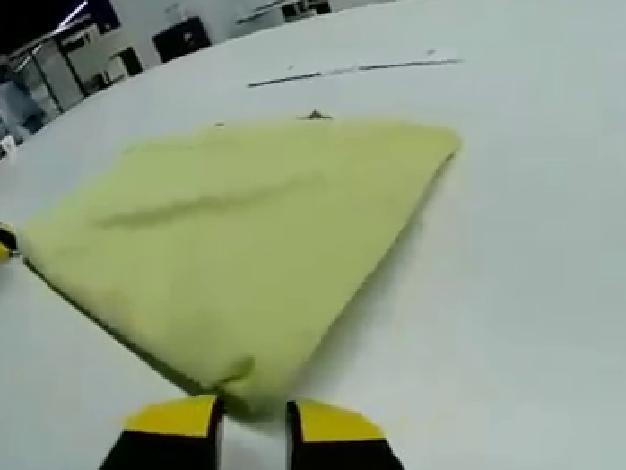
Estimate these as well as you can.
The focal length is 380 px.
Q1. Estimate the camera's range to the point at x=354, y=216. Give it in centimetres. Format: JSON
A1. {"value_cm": 18.0}

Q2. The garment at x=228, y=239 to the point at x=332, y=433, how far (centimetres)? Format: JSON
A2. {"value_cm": 13.0}

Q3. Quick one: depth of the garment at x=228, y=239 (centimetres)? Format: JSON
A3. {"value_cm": 19.6}

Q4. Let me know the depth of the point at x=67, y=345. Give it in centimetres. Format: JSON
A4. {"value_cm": 17.0}

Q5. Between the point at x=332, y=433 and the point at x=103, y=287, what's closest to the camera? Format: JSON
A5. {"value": "point at x=332, y=433"}

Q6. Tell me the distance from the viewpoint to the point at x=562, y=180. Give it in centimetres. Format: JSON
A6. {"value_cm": 16.4}

